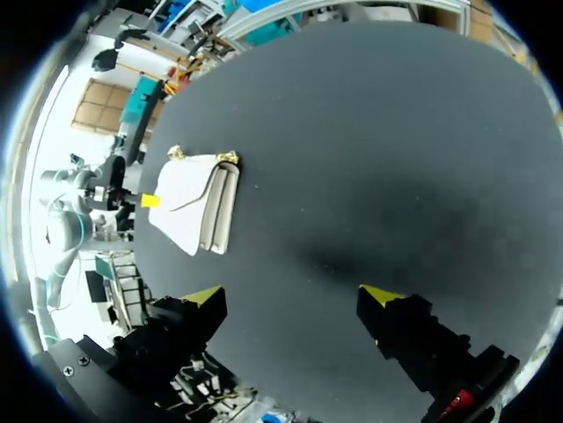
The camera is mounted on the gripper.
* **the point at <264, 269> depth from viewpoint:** 9 inches
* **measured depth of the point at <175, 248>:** 13 inches
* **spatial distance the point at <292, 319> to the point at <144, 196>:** 13 inches
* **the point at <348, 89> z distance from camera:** 7 inches
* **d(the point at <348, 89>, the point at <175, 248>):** 17 inches
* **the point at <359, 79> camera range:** 7 inches
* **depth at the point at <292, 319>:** 8 inches
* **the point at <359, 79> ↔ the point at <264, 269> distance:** 11 inches
